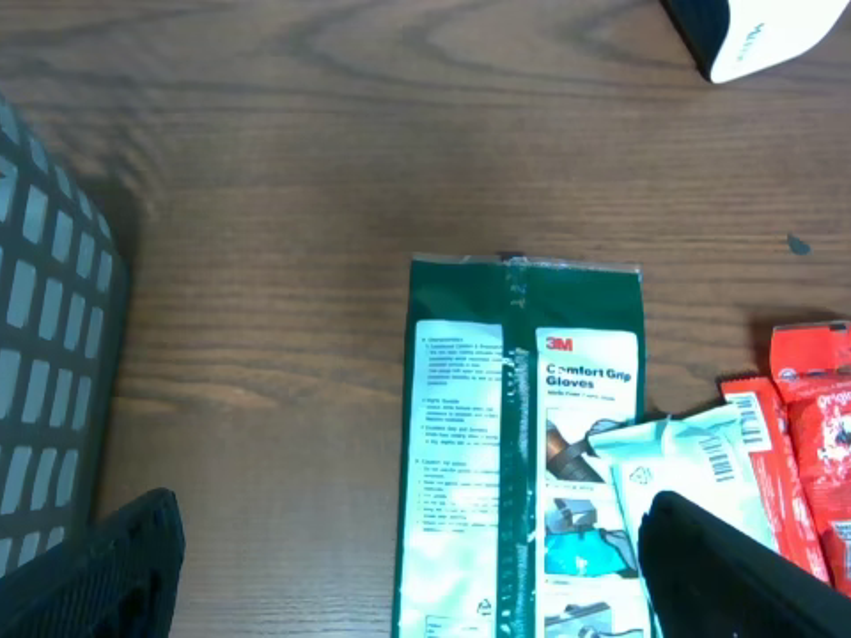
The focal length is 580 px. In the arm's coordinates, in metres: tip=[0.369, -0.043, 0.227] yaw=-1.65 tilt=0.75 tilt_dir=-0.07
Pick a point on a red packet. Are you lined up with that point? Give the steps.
Red packet: at (750, 392)
Where the gripper would land if lowered vertically: (404, 500)
Error right in the image ≈ 0.193 m
Error up in the image ≈ 0.059 m
Image right, in the arm's axes = (cos(yaw), sin(yaw)) = (cos(-1.65), sin(-1.65)) = (-0.079, -0.997)
Image up, in the arm's axes = (-sin(yaw), cos(yaw)) = (0.997, -0.079)
Move = error right × image right + error up × image up = 0.193 × (-0.079, -0.997) + 0.059 × (0.997, -0.079) = (0.044, -0.197) m
New position = tip + move = (0.369, -0.043) + (0.044, -0.197) = (0.413, -0.240) m
Length of the move = √(0.044² + (-0.197)²) = 0.202 m
Lined up (within 0.02 m)? 0.202 ≥ 0.02, so no
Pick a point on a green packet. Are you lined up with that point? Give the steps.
Green packet: at (527, 351)
Where the gripper would land if lowered vertically: (404, 500)
Error right in the image ≈ 0.069 m
Error up in the image ≈ 0.082 m
Image right, in the arm's axes = (cos(yaw), sin(yaw)) = (cos(-1.65), sin(-1.65)) = (-0.079, -0.997)
Image up, in the arm's axes = (-sin(yaw), cos(yaw)) = (0.997, -0.079)
Move = error right × image right + error up × image up = 0.069 × (-0.079, -0.997) + 0.082 × (0.997, -0.079) = (0.076, -0.075) m
New position = tip + move = (0.369, -0.043) + (0.076, -0.075) = (0.445, -0.118) m
Length of the move = √(0.076² + (-0.075)²) = 0.107 m
Lined up (within 0.02 m)? 0.107 ≥ 0.02, so no
